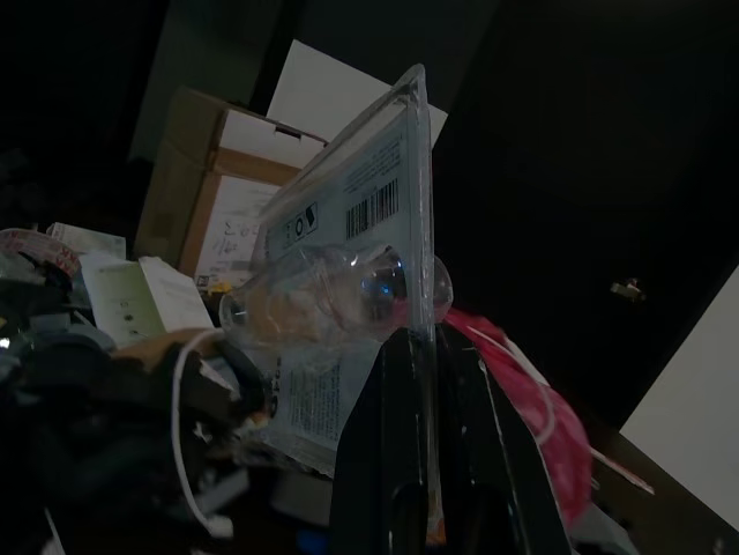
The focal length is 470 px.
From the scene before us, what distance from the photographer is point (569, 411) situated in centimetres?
44.1

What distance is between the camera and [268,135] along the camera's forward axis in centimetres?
49.8

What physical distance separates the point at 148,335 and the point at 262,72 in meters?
0.686

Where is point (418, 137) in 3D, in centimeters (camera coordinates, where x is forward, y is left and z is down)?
(12.8, -1.2, -3.7)

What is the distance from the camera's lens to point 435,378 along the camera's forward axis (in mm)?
91

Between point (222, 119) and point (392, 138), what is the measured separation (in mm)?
364

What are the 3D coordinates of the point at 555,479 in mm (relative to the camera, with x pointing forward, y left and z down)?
(392, -151, 173)

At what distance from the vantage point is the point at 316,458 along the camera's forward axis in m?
0.154

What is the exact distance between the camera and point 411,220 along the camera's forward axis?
0.400ft

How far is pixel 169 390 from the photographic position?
26.3 centimetres

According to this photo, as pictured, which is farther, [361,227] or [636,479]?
[636,479]

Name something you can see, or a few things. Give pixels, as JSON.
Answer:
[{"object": "clear plastic blister pack", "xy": [346, 266]}]

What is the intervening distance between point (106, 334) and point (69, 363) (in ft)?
0.245

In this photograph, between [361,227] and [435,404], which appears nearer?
[435,404]

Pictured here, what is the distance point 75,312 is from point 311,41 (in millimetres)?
720

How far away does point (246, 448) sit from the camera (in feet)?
1.005

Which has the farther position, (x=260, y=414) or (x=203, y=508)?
(x=260, y=414)

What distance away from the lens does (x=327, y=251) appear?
0.536 ft
